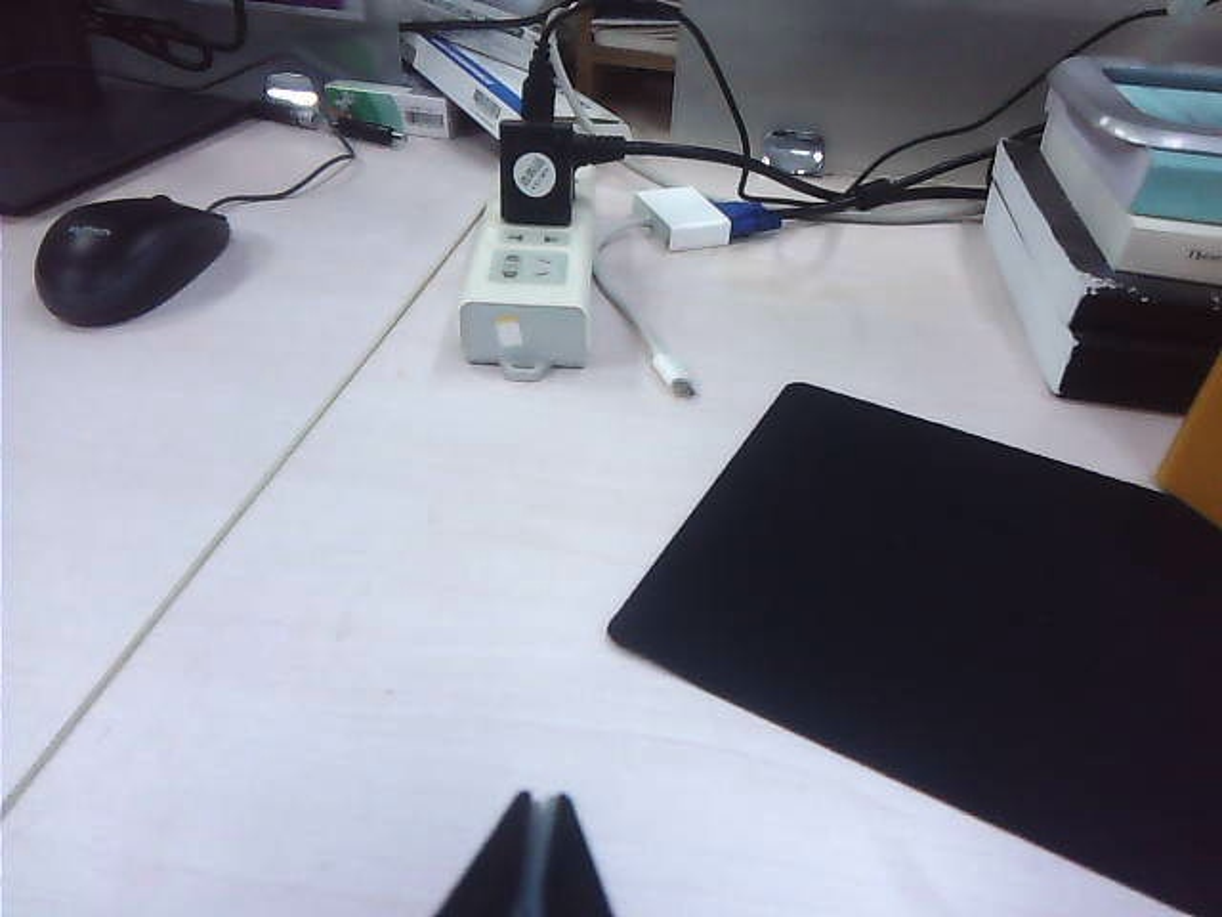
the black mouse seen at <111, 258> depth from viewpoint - 0.399 metres
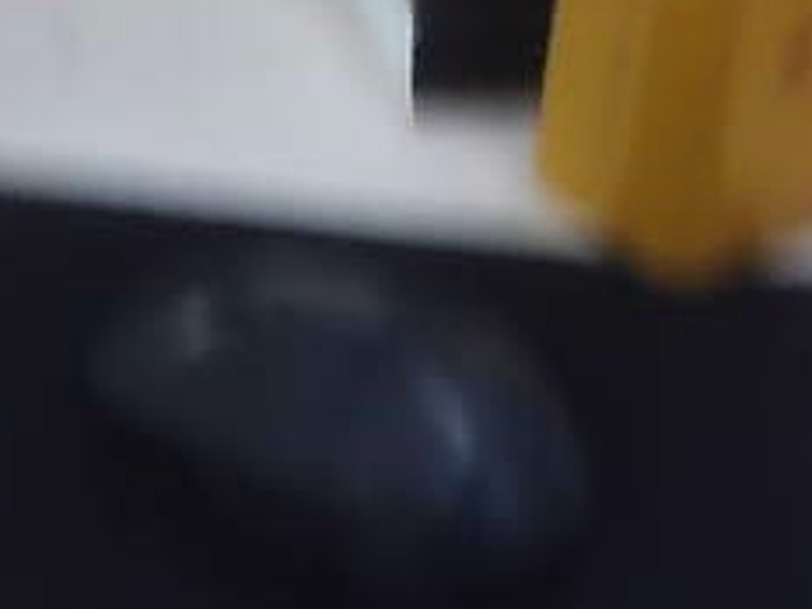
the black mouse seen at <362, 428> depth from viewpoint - 0.269 metres
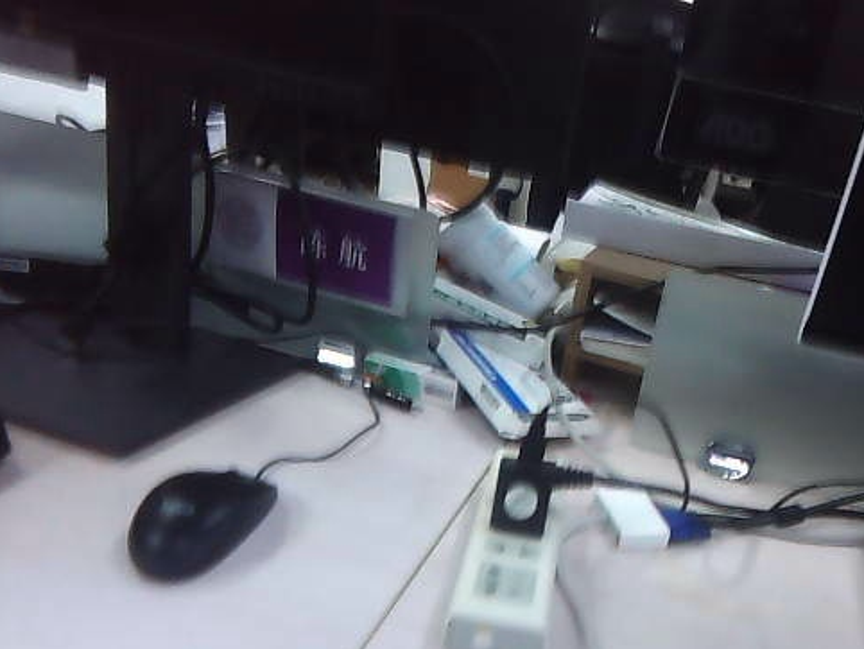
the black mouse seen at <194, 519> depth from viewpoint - 0.492 metres
